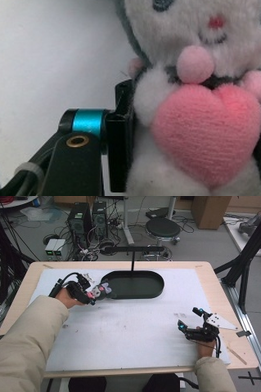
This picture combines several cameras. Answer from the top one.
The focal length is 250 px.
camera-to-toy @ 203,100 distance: 6.5 cm
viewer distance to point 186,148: 6.6 cm
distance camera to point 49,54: 16.0 cm
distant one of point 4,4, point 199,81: Point 4,4
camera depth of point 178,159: 6.8 cm
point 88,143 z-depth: 7.4 cm
